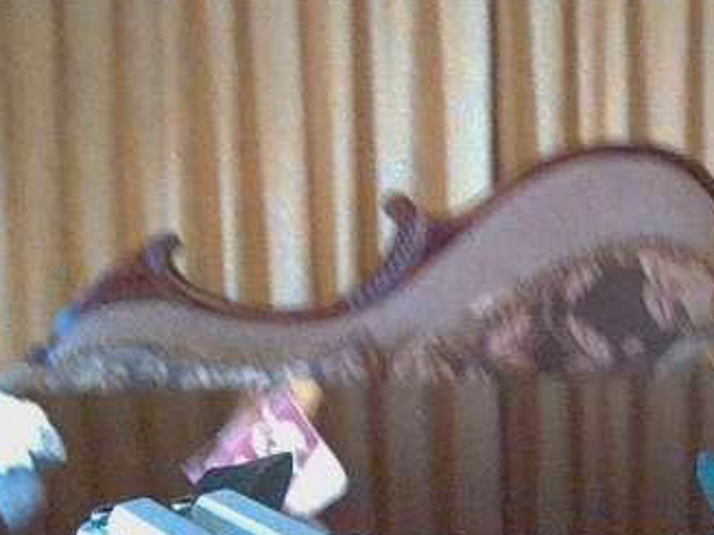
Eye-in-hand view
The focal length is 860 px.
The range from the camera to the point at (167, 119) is 2.61 metres.
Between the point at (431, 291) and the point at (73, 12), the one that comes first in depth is the point at (431, 291).
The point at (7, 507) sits 0.59 metres from the camera.
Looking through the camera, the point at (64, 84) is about 2.64 metres away.
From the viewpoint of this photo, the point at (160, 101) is 2.61 metres away.
